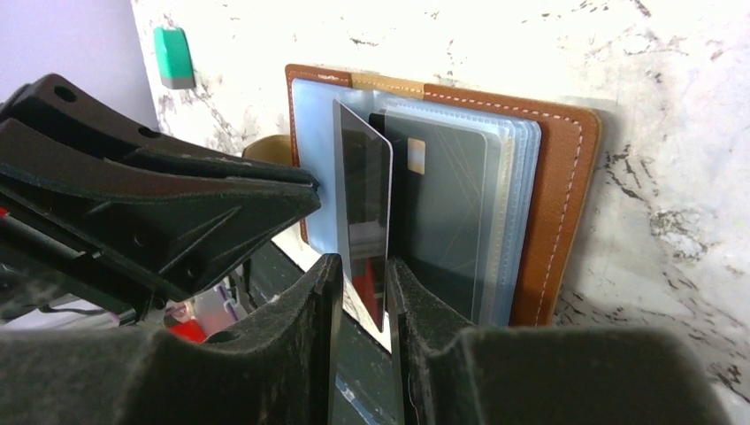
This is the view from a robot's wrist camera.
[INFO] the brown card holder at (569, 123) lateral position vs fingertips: right: 5.1 centimeters
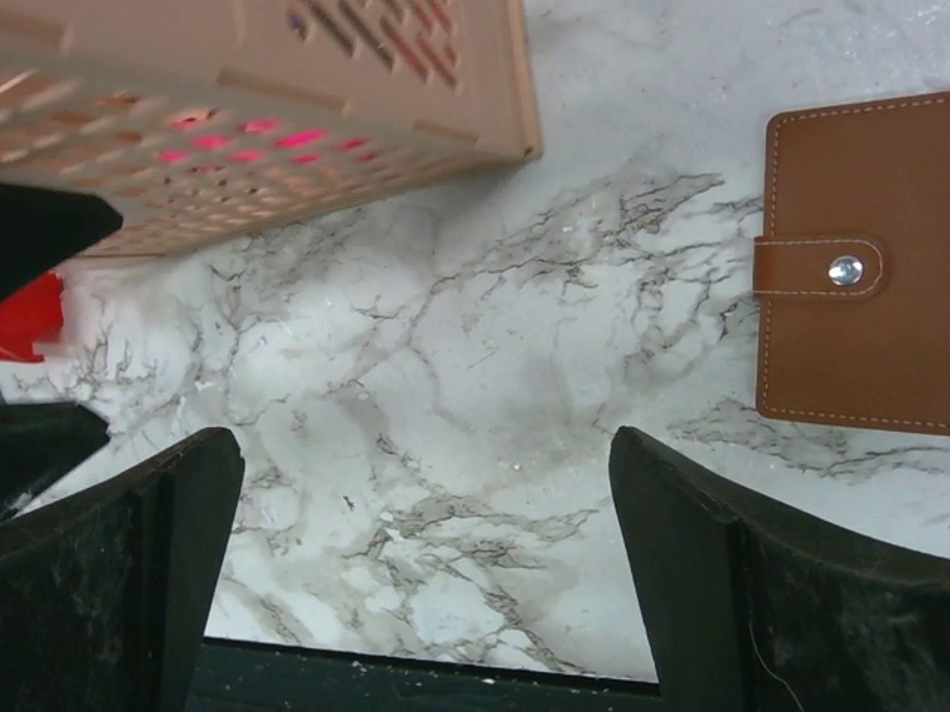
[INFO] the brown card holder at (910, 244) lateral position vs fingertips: right: 14.9 centimeters
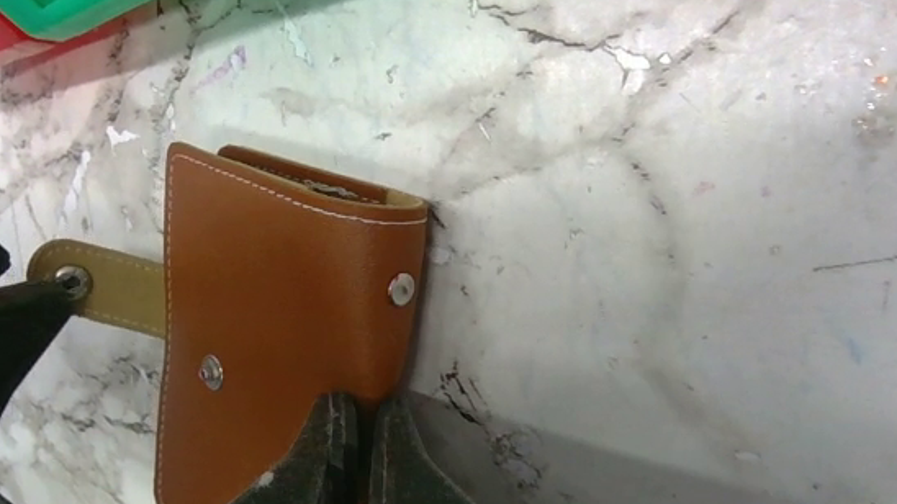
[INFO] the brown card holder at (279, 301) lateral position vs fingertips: left: 2.0 centimeters
